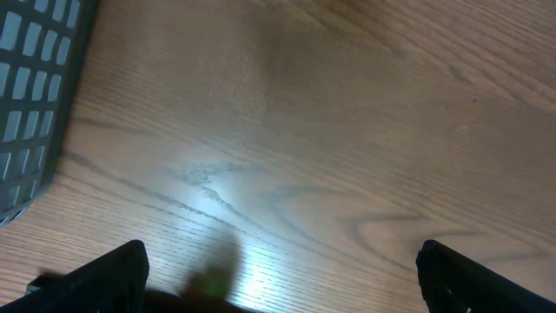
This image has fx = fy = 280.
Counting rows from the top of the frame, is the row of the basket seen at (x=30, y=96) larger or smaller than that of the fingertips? smaller
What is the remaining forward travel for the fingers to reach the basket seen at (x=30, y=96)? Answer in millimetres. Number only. 166
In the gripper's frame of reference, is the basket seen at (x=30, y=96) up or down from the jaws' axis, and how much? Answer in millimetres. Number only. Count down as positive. -13
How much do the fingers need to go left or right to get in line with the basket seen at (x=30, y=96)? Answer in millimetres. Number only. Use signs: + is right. -212
